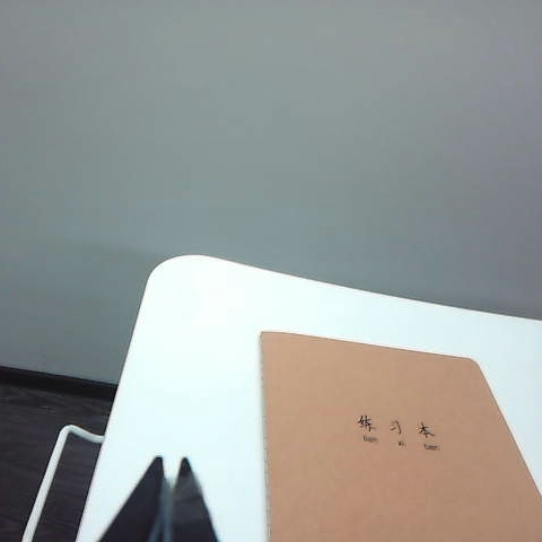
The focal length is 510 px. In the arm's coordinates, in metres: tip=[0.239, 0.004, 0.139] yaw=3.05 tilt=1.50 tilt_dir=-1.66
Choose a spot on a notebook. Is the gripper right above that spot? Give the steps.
Notebook: at (390, 442)
Spot straight below the gripper: below the image
Offset right in the image ≈ 0.141 m
Offset up in the image ≈ 0.170 m
Image right, in the arm's axes = (cos(yaw), sin(yaw)) = (cos(3.05), sin(3.05)) = (-0.996, 0.091)
Image up, in the arm's axes = (-sin(yaw), cos(yaw)) = (-0.091, -0.996)
Move = offset right × image right + offset up × image up = 0.141 × (-0.996, 0.091) + 0.170 × (-0.091, -0.996) = (-0.156, -0.156) m
Goal = tip + move = (0.239, 0.004) + (-0.156, -0.156) = (0.083, -0.152) m
Length of the move = √((-0.156)² + (-0.156)²) = 0.221 m
Lined up (within 0.02 m)? 0.221 ≥ 0.02, so no
